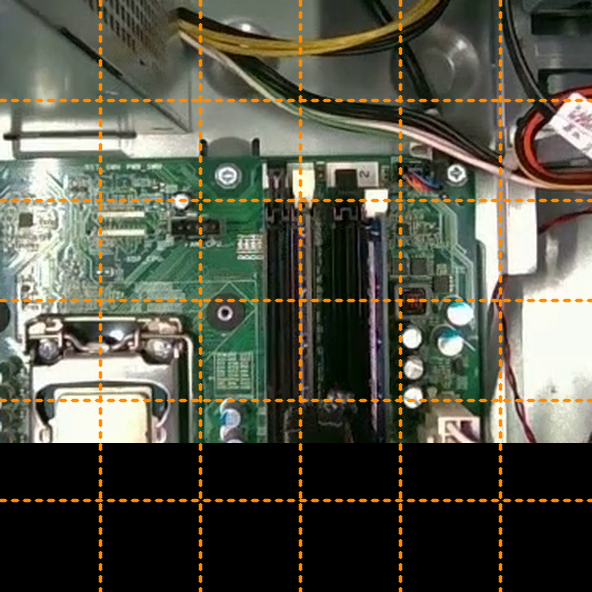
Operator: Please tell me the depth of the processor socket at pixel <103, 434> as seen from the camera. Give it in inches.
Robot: about 7.6 inches
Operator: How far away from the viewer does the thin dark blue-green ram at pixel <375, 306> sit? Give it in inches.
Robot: about 7.3 inches
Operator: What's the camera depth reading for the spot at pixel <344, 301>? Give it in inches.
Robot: about 7.5 inches
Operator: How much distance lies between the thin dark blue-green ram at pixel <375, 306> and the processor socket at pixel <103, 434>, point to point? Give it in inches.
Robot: about 3.6 inches
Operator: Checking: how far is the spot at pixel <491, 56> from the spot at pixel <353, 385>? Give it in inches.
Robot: about 4.6 inches
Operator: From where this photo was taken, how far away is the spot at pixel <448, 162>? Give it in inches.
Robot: about 7.8 inches
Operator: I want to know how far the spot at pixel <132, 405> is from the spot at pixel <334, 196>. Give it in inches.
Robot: about 3.5 inches
